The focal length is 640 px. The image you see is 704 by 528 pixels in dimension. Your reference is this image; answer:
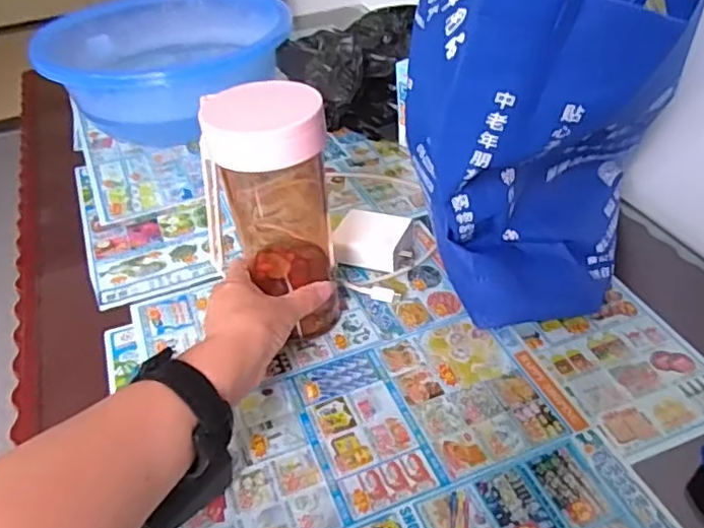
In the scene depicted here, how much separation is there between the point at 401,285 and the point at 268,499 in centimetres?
23.2

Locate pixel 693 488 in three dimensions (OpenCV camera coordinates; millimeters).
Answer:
(232, 153, 416)

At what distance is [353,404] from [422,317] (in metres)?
0.110

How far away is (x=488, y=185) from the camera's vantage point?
459 millimetres

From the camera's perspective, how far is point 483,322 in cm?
51.9

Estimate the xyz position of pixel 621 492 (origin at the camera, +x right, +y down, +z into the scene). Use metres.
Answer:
(0.174, 0.148, 0.398)

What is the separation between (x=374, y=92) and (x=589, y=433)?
50.1cm

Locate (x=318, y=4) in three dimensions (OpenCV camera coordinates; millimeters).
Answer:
(-77, -620, 1593)

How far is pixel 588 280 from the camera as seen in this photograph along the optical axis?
53.3cm

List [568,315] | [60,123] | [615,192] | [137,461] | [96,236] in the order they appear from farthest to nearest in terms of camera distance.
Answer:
[60,123] > [96,236] > [615,192] > [568,315] > [137,461]

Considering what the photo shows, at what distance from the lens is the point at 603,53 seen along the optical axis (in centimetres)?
34.3

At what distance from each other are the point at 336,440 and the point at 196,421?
129mm

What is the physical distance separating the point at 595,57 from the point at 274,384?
323 mm

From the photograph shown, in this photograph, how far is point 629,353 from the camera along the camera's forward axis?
0.490 m

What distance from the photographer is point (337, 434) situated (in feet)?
1.504

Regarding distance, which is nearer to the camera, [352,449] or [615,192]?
[352,449]

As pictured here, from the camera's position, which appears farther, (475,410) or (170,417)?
(475,410)

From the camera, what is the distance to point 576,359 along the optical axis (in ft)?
1.613

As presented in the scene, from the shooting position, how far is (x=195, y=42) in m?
1.038

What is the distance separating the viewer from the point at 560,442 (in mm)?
434

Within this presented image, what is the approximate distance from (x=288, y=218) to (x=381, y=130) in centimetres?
21.1

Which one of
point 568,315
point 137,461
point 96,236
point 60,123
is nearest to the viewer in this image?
point 137,461

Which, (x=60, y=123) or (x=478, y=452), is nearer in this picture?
(x=478, y=452)
